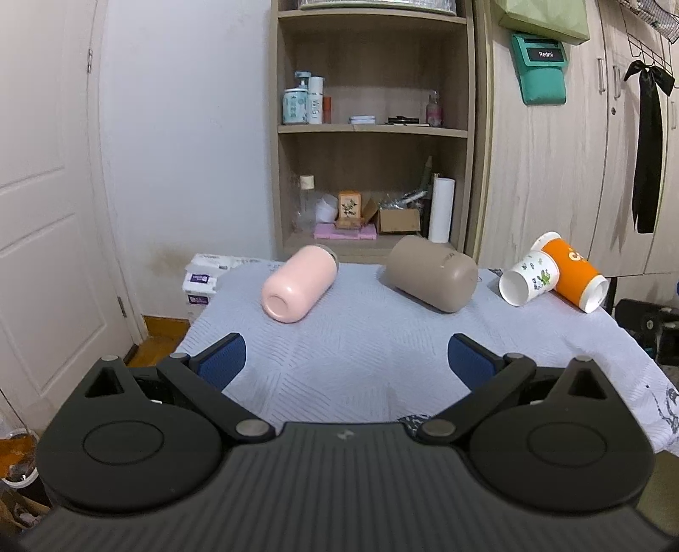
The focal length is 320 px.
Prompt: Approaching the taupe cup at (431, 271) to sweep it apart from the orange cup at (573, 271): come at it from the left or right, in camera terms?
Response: right

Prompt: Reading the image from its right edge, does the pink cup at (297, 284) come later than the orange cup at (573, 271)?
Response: yes

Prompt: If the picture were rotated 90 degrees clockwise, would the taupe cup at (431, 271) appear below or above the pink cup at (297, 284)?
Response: below

